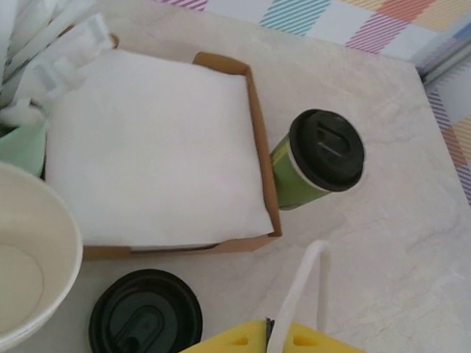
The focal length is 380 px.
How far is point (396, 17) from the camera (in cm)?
62.3
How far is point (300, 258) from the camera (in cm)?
44.8
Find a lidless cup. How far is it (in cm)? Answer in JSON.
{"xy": [5, 276], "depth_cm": 25.2}
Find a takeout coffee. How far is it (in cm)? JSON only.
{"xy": [318, 156], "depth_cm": 34.8}
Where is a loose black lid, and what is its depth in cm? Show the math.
Location: (143, 322)
Opposite edges: (90, 345), (193, 292)
Size in the image = sqrt((193 - 90)^2 + (345 - 292)^2) = 116 px
Real size ≈ 8.9 cm
Distance from the camera = focal length * real size / size in the image = 380 * 8.9 / 116 = 29.2 cm
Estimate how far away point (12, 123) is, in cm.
19.8
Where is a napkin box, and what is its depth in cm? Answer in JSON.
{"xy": [149, 152], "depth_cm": 35.3}
